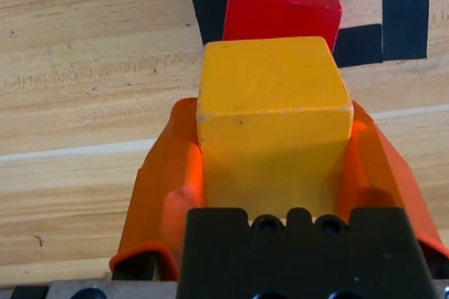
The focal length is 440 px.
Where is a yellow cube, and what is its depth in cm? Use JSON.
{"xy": [275, 108], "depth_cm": 11.4}
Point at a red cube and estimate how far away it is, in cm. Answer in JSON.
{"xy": [273, 2], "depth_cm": 15.0}
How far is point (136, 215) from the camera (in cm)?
9.7
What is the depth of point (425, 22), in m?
0.191
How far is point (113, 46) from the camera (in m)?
0.205
